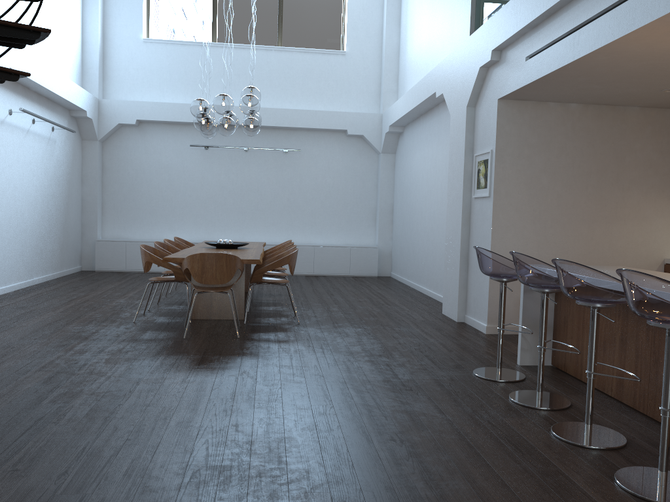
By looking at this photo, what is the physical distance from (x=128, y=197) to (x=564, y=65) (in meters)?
9.25

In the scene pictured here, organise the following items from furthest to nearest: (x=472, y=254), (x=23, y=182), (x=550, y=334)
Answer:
1. (x=23, y=182)
2. (x=472, y=254)
3. (x=550, y=334)

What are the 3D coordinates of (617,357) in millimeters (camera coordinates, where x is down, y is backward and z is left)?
(741, -4019, -1956)

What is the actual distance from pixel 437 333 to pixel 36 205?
669cm

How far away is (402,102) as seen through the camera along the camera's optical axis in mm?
10087

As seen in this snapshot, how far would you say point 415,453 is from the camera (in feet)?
9.86

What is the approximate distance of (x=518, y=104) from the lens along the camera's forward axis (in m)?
6.14

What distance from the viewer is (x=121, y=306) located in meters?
7.32

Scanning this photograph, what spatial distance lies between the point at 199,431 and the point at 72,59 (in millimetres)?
9560

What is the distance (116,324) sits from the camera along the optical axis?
6.14 metres

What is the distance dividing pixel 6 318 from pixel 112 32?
7314 mm

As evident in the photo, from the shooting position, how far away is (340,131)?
12041 mm

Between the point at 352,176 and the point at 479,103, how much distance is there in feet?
18.7

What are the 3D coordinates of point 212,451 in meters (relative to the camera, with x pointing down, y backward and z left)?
(1.02, -2.95, 0.62)

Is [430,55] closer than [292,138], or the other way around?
[430,55]

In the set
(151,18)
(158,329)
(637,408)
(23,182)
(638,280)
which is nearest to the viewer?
(638,280)

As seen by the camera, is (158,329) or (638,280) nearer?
(638,280)

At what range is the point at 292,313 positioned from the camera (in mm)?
7177

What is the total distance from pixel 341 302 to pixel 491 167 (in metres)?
3.03

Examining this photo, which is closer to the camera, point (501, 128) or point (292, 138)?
point (501, 128)

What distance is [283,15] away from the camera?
39.9ft

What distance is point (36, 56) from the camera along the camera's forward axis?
9010 millimetres

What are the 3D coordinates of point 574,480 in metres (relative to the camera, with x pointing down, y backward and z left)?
(1.09, -2.74, -1.13)
